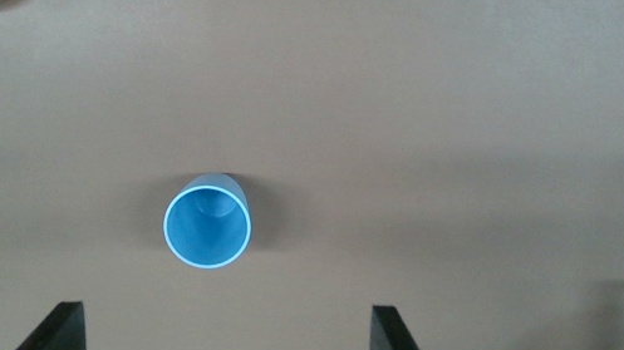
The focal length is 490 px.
The greyer blue cup at (206, 220) sits 37.5 cm from the gripper's fingertips.
